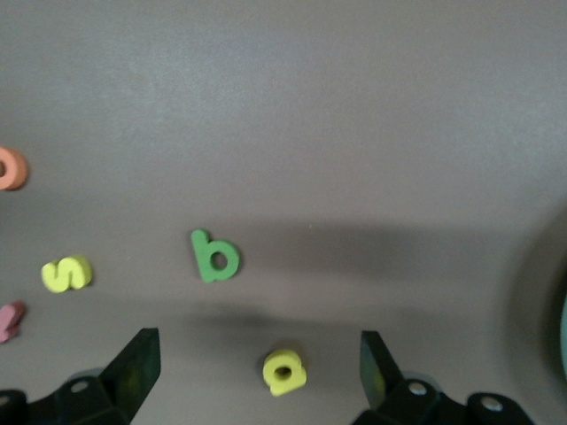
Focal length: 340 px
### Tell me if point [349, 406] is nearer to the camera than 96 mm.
No

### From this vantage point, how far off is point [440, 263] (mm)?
About 214 mm

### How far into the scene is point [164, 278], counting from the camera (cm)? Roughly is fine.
About 21 cm

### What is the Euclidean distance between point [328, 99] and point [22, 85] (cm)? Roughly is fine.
About 18 cm

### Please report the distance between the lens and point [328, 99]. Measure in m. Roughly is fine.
About 0.20 m

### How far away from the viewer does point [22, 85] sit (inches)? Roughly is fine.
About 8 in

